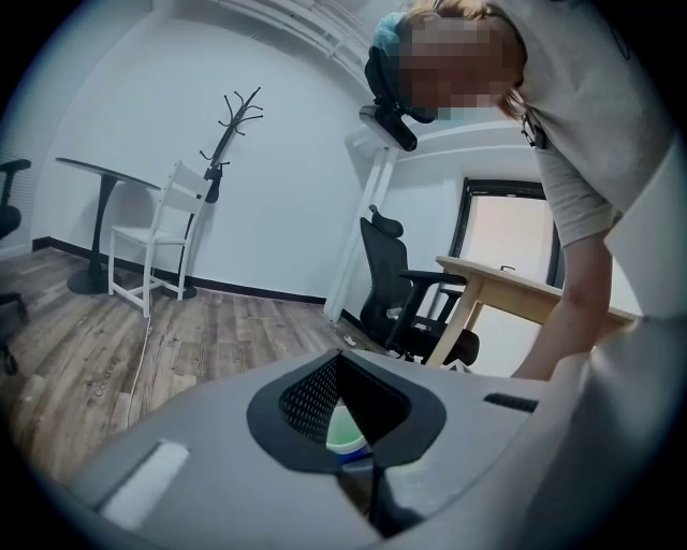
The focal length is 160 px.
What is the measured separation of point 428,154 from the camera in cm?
134.5

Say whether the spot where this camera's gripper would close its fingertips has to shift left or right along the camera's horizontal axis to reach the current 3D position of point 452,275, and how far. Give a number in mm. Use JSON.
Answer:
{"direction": "right", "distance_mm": 333}

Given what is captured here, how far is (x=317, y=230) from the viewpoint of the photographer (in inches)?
67.91

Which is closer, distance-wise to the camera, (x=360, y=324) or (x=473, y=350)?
(x=473, y=350)

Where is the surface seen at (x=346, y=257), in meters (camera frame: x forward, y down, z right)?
(1.697, -0.146, 0.043)

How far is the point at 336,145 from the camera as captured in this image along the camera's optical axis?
1.572m

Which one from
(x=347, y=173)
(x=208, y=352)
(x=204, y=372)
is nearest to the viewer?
(x=204, y=372)

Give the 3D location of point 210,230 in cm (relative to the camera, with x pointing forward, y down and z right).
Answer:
(114.7, -34.7, -111.6)

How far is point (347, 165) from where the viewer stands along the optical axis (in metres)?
1.726

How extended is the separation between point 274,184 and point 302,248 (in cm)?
69.4

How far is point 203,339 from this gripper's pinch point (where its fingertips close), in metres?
0.982

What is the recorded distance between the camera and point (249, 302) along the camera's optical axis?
1355 mm

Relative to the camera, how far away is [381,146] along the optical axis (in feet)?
4.892

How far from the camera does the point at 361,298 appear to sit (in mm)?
1698

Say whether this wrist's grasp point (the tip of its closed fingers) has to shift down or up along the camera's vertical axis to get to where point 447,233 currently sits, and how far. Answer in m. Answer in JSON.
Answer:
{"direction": "up", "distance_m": 0.369}

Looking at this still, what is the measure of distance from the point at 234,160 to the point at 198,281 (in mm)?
1109

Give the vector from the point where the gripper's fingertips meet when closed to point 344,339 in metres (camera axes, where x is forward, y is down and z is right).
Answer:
(1.190, 0.523, 0.008)

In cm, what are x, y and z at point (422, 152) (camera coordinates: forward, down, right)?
(138.3, -125.1, 84.2)

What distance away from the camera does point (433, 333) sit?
0.580 metres

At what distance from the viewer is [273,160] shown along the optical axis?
127.3 centimetres

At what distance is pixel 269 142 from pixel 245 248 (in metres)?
1.020

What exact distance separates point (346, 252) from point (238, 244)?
1.051 m

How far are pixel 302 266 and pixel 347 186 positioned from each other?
1077 mm

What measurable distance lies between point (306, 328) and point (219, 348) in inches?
27.62

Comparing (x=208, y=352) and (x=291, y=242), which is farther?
(x=291, y=242)

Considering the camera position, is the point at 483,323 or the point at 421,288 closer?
the point at 421,288

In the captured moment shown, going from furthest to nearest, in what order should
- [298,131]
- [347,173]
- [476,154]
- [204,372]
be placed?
[347,173] → [298,131] → [476,154] → [204,372]
